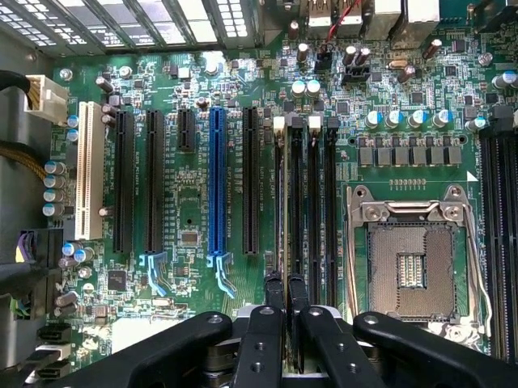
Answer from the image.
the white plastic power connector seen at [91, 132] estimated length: 84 millimeters
